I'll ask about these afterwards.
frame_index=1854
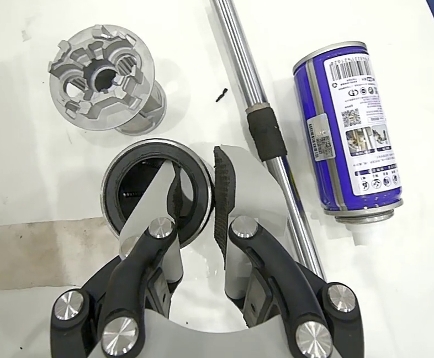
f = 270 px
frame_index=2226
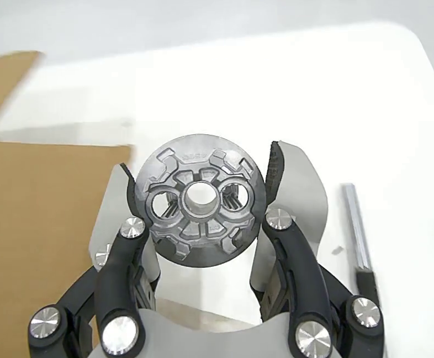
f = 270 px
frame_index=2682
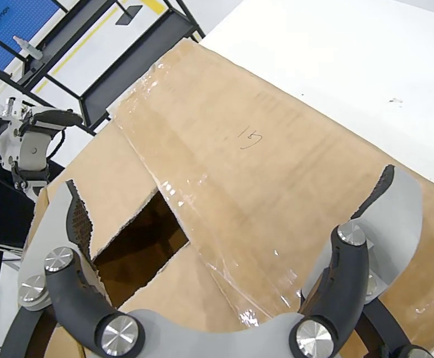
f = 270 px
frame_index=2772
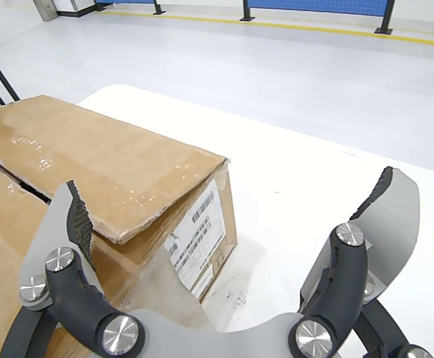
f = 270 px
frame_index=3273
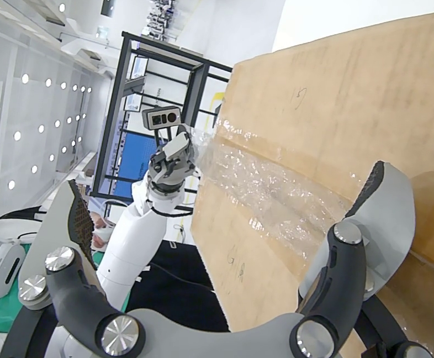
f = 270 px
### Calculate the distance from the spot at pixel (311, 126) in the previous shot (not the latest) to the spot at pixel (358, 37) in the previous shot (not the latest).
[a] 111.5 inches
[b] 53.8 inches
[b]

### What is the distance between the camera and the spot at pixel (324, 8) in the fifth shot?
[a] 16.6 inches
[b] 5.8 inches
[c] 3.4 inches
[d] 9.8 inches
[a]

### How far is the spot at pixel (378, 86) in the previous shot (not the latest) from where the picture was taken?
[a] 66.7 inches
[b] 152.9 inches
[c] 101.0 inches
[a]

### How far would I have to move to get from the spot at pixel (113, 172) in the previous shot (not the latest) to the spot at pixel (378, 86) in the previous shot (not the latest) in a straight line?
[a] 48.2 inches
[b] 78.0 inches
[b]

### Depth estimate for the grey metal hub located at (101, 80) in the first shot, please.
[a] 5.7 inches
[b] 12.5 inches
[a]

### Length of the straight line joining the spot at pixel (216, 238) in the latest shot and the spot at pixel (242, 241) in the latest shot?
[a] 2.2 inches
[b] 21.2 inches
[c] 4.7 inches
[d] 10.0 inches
[a]

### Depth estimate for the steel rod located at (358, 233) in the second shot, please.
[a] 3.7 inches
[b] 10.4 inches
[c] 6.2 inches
[b]

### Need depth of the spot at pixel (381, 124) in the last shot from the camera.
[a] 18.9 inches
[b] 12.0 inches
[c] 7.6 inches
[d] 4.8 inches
[d]

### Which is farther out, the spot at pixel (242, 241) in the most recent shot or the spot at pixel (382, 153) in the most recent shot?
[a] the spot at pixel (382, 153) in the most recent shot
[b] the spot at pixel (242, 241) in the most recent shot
[b]

